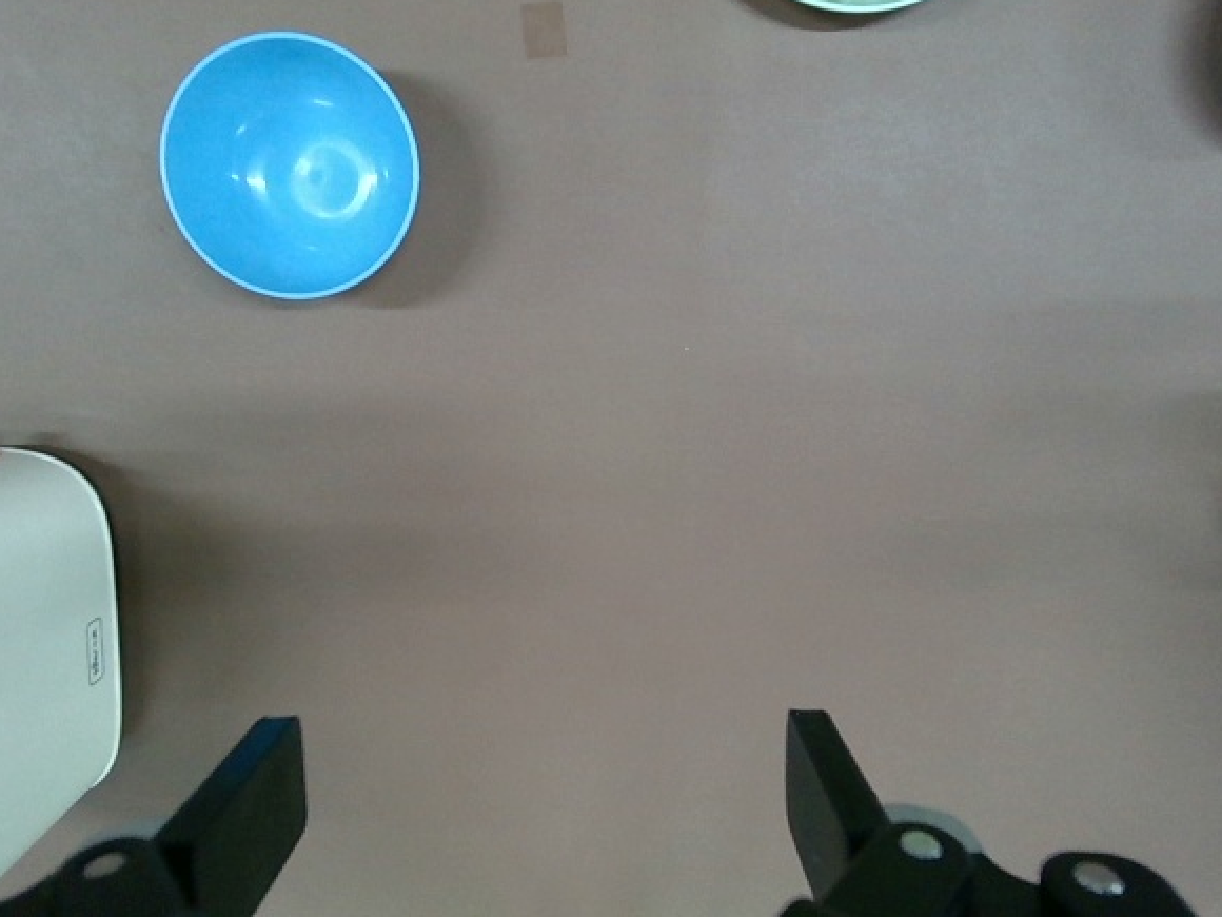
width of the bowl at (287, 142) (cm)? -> 13.4 cm
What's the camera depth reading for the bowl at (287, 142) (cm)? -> 46.2 cm
